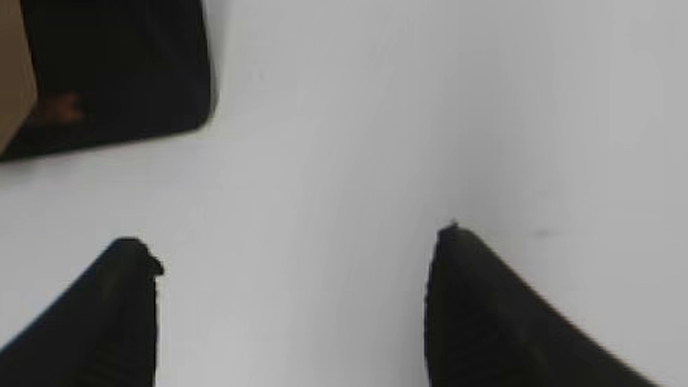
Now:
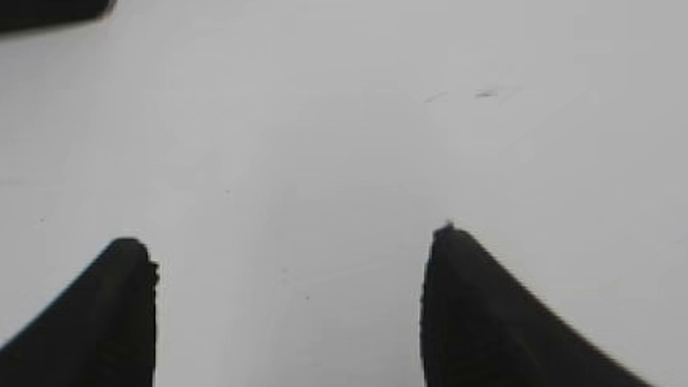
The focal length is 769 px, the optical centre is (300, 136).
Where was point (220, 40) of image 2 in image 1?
[306, 156]
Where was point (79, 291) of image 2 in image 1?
on the gripper
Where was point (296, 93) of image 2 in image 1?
[370, 217]
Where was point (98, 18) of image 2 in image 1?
[200, 127]
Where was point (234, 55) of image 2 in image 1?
[318, 173]
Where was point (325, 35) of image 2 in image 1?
[401, 155]
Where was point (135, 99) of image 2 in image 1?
[233, 215]
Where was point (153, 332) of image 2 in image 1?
on the gripper
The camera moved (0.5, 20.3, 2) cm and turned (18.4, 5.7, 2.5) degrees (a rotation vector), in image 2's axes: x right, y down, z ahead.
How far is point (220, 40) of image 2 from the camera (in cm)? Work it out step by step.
Match in image 1: (306, 156)
Lens distortion: small
Without the rotation = (306, 156) rotated by (-18.4, -5.7, -2.5) degrees = (233, 416)
Parallax in y = 416 - 40 = 376 px
Pixels from centre = 416 - 136 = 280 px
Depth = (focal length · move down - pixels from centre · move ahead) / parallax = (769 · 20.3 - 280 · 2) / 376 = (15610.7 - 560) / 376 = 15050.7 / 376 = 40.0 cm
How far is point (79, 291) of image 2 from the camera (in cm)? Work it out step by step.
Match in image 1: it moves with the camera, so can't triangulate
Depth ≈ 9.7 cm
